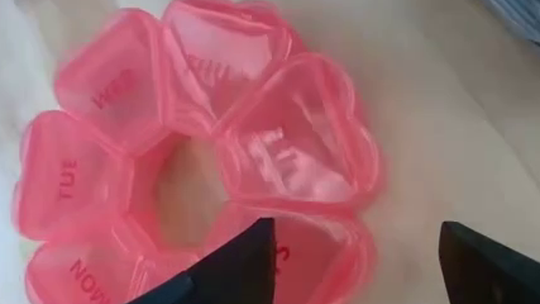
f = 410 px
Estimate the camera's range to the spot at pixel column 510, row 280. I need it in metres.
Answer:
0.067
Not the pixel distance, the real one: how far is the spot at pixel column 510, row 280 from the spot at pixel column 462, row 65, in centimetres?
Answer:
5.2
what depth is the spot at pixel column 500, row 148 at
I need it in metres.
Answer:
0.090
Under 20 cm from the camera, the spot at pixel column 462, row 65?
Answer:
Yes.
